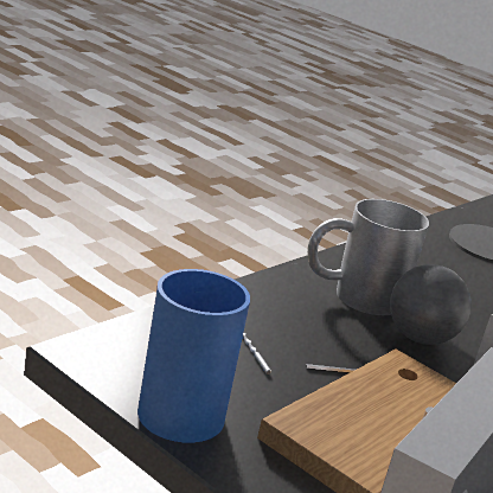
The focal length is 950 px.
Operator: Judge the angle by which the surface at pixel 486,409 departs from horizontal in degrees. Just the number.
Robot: 0
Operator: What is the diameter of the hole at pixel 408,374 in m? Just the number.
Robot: 0.017
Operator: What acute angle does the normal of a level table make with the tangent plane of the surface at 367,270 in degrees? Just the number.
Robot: 1
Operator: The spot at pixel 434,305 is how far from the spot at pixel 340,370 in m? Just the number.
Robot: 0.105
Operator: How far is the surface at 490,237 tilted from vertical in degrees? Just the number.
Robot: 90
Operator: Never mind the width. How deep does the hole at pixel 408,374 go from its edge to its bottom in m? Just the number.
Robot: 0.008
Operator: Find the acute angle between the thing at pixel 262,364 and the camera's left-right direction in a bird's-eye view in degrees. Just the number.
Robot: 69
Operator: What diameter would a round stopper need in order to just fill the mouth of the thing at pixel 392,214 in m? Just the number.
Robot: 0.069
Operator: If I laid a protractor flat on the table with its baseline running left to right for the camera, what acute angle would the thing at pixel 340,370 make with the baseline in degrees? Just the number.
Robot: 5
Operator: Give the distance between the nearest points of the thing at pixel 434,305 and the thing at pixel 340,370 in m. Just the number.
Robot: 0.070
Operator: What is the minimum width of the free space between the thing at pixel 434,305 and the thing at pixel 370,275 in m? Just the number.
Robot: 0.006
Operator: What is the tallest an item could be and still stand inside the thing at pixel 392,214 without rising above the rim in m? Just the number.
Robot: 0.087
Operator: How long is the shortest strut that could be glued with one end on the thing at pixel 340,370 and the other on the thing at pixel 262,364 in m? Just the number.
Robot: 0.035
